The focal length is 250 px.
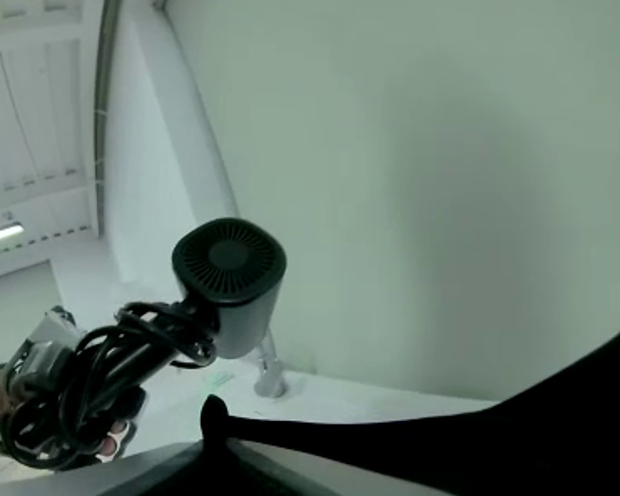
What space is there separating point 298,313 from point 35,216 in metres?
3.525

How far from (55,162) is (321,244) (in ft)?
8.807

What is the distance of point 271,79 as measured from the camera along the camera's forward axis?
2.130 ft

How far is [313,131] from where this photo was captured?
0.604 metres

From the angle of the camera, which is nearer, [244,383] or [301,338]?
[244,383]

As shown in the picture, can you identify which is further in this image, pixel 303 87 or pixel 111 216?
pixel 111 216

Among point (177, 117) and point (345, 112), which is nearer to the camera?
point (345, 112)

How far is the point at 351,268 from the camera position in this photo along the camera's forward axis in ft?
1.950

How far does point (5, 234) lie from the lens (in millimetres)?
1458

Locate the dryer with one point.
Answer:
(226, 279)

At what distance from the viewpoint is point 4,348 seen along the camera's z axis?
5.541 ft

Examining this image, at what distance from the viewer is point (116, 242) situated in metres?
2.164

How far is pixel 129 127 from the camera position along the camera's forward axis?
42.26 inches

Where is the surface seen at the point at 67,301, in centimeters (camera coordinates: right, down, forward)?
(-342.3, 60.4, 246.5)

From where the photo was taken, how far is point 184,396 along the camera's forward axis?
61.7cm

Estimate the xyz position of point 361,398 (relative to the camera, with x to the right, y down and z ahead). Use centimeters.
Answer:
(11.1, 26.8, 42.9)

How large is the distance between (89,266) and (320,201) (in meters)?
3.880

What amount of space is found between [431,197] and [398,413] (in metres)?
0.367
